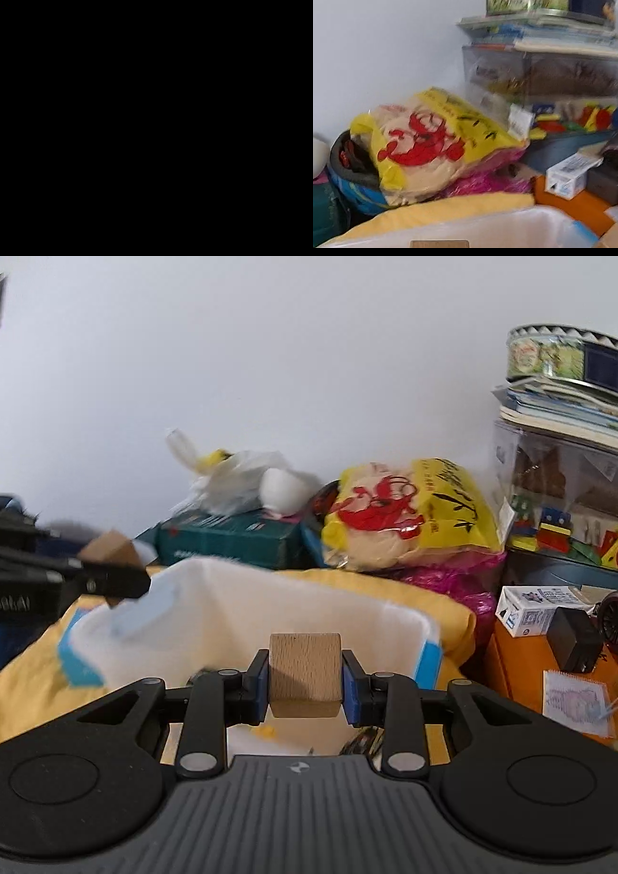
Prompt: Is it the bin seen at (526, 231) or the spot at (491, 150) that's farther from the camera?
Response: I'd go with the spot at (491, 150).

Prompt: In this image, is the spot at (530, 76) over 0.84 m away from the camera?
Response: No.

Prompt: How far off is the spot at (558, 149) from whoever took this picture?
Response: Depth: 0.542 m.

